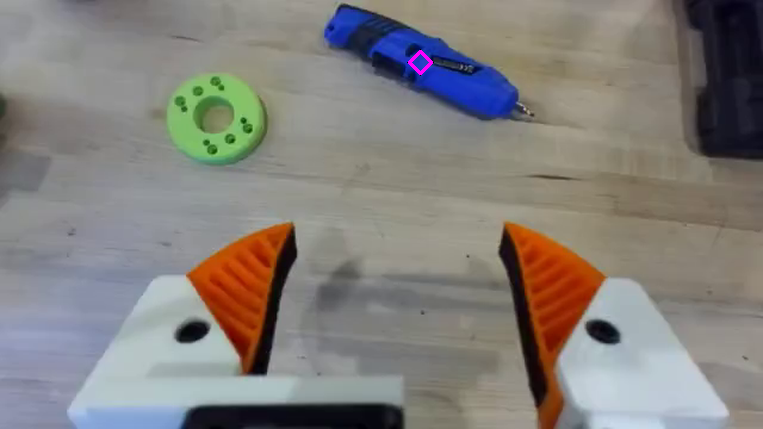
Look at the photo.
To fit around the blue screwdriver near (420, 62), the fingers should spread 6 cm.
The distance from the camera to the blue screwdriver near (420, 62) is 43 cm.
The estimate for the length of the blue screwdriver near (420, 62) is 24 cm.
